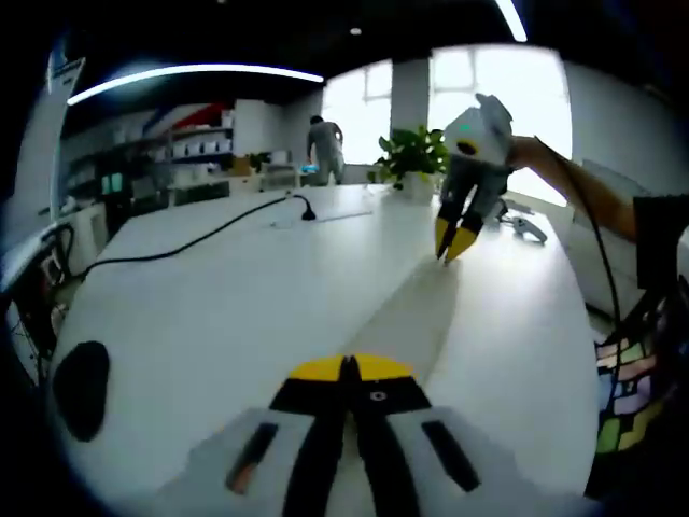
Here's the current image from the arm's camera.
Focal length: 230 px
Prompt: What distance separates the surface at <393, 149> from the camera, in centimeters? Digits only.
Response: 98.3

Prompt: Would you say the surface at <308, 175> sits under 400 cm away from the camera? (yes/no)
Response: Yes

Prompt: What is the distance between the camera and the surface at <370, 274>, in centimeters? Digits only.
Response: 29.7

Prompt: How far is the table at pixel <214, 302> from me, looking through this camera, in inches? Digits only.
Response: 8.2

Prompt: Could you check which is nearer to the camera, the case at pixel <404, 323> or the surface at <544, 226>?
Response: case at pixel <404, 323>

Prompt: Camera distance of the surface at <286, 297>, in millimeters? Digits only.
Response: 232

